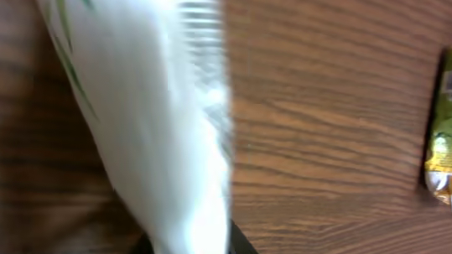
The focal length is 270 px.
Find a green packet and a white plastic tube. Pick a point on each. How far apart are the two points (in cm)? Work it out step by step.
Green packet: pixel (443, 167), depth ≈ 21.7 cm
White plastic tube: pixel (136, 32), depth ≈ 8.5 cm
Offset in the image plane ≈ 22.7 cm
Depth offset = 21.7 - 8.5 = 13.2 cm
Total distance = √(offset in the image plane² + depth offset²) = √(22.7² + 13.2²) = 26.3 cm
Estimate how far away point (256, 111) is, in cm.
14.3
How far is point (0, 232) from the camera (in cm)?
9.2
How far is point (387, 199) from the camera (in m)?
0.210
